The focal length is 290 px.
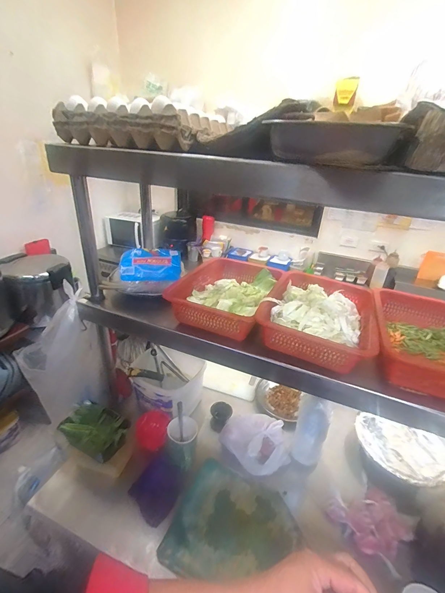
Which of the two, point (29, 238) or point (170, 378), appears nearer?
point (170, 378)

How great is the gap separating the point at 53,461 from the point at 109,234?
192.6cm

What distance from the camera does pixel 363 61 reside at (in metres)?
1.919

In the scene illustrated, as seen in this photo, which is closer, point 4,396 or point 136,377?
point 136,377

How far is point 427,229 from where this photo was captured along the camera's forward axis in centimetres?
187.6

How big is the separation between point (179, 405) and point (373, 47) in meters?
2.498

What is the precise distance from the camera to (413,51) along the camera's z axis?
5.914 ft

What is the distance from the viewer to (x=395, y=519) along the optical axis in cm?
69.0

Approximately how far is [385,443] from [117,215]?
249.5 centimetres

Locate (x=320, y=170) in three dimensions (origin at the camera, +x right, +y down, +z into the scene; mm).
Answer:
(142, -184, 415)

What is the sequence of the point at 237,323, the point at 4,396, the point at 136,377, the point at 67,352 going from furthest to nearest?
the point at 4,396 > the point at 136,377 > the point at 67,352 > the point at 237,323

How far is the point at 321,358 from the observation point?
0.533 metres

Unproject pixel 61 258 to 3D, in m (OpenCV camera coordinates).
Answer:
(-1.012, -0.237, 1.791)

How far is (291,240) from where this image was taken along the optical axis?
2.241 m

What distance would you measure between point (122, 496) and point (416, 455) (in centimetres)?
83.2

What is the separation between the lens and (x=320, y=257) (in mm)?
2182

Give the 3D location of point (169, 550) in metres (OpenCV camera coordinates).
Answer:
(-0.120, 0.576, 0.647)

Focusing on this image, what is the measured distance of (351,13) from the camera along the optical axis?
184.4 cm

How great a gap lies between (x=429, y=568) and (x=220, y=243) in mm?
1992

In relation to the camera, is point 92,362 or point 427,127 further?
point 92,362

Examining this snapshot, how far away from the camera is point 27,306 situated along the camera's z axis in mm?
1720

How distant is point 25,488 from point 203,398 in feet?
2.836

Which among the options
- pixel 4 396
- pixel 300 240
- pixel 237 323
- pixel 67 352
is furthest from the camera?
pixel 300 240
